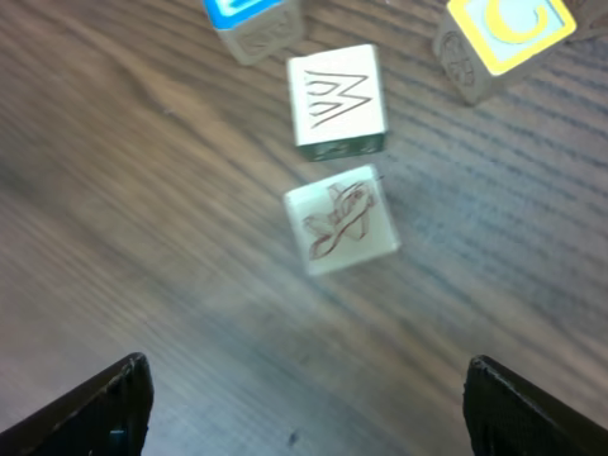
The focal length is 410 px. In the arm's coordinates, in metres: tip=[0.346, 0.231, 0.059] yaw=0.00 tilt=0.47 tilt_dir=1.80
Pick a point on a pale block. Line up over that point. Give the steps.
Pale block: at (341, 222)
Where the gripper would land: (325, 320)
Error right in the picture ≈ 0.008 m
Error up in the picture ≈ 0.037 m
Picture right, in the arm's axes = (cos(yaw), sin(yaw)) = (cos(0.00), sin(0.00)) = (1.000, 0.000)
Picture up, in the arm's axes = (-sin(yaw), cos(yaw)) = (0.000, 1.000)
Move = error right · picture right + error up · picture up = 0.008 · (1.000, 0.000) + 0.037 · (0.000, 1.000) = (0.008, 0.037) m
Goal = tip + move = (0.346, 0.231) + (0.008, 0.037) = (0.354, 0.268) m
Distance to move = √(0.008² + 0.037²) = 0.038 m
Lined up before the move (within 0.02 m)? 0.038 ≥ 0.02, so no
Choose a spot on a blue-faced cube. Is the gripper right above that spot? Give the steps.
Blue-faced cube: at (256, 24)
Where the gripper would land: (325, 320)
Error right in the picture ≈ -0.022 m
Error up in the picture ≈ 0.107 m
Picture right, in the arm's axes = (cos(yaw), sin(yaw)) = (cos(0.00), sin(0.00)) = (1.000, 0.000)
Picture up, in the arm's axes = (-sin(yaw), cos(yaw)) = (0.000, 1.000)
Move = error right · picture right + error up · picture up = -0.022 · (1.000, 0.000) + 0.107 · (0.000, 1.000) = (-0.022, 0.107) m
Goal = tip + move = (0.346, 0.231) + (-0.022, 0.107) = (0.324, 0.338) m
Distance to move = √((-0.022)² + 0.107²) = 0.109 m
Lined up (within 0.02 m)? 0.109 ≥ 0.02, so no
